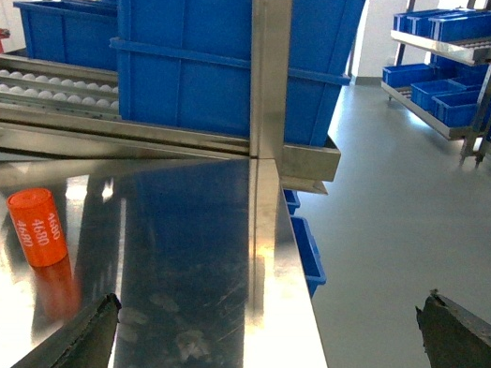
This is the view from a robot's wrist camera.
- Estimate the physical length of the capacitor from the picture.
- 93 millimeters.
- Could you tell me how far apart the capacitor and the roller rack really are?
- 781 millimeters.
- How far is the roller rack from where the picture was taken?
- 1029 millimeters.
